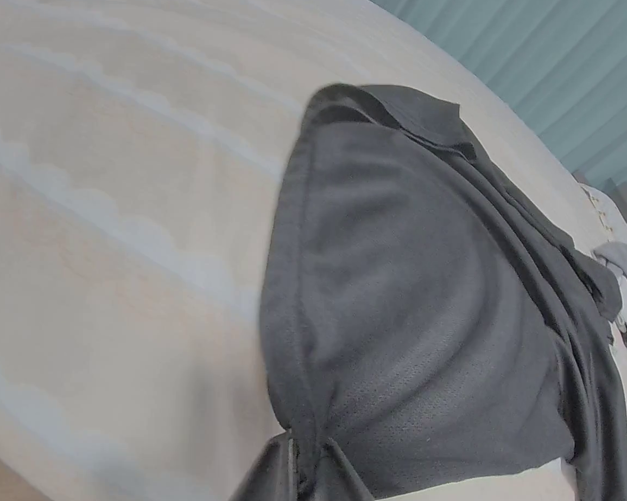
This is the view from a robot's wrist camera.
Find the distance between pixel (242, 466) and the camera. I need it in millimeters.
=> 73 mm
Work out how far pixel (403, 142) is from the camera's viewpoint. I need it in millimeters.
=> 215 mm
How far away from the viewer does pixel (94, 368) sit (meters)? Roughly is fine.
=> 0.07 m
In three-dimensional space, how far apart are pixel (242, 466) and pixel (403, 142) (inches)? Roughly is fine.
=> 9 in
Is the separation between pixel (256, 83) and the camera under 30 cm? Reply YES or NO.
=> YES
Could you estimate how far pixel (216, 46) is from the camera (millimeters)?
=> 196 mm
